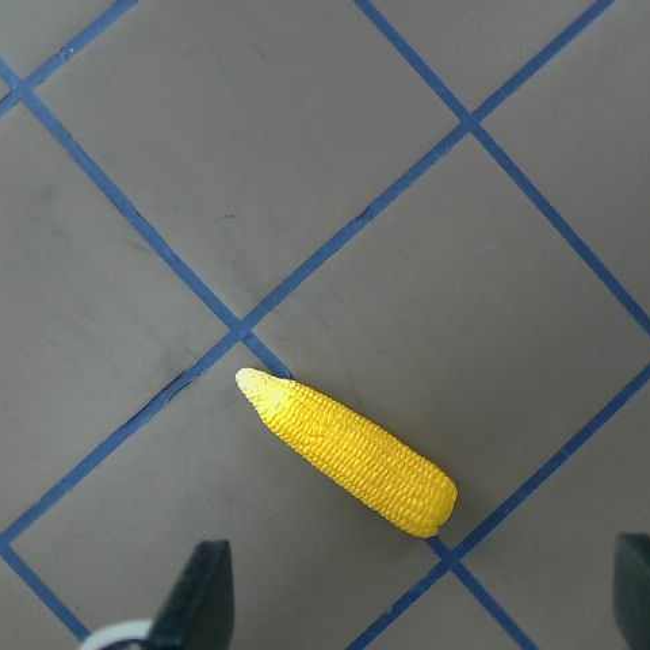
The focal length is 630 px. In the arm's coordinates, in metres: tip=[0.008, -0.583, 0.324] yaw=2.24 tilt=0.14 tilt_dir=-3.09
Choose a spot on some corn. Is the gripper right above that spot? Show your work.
Corn: at (345, 446)
Spot straight below the gripper: (353, 409)
Offset right in the picture ~ -0.007 m
Offset up in the picture ~ -0.023 m
Picture right, in the arm's axes = (cos(yaw), sin(yaw)) = (cos(2.24), sin(2.24)) = (-0.620, 0.784)
Picture up, in the arm's axes = (-sin(yaw), cos(yaw)) = (-0.784, -0.620)
Move = offset right * picture right + offset up * picture up = -0.007 * (-0.620, 0.784) + (-0.023) * (-0.784, -0.620) = (0.022, 0.009) m
Goal = tip + move = (0.008, -0.583) + (0.022, 0.009) = (0.030, -0.574) m
Length of the move = sqrt(0.022**2 + 0.009**2) = 0.024 m
Lined up (within 0.02 m)? 0.024 >= 0.02, so no
